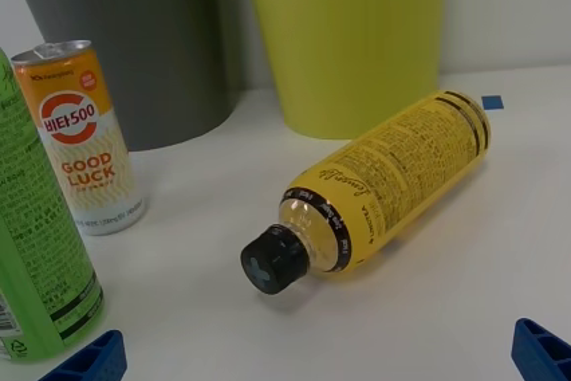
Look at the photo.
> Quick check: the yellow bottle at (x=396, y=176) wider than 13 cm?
No.
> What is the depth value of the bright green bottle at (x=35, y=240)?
25.7 cm.
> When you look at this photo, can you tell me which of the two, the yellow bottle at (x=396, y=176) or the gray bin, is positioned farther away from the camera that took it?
The gray bin.
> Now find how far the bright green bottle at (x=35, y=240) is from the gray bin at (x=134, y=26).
27.3 cm.
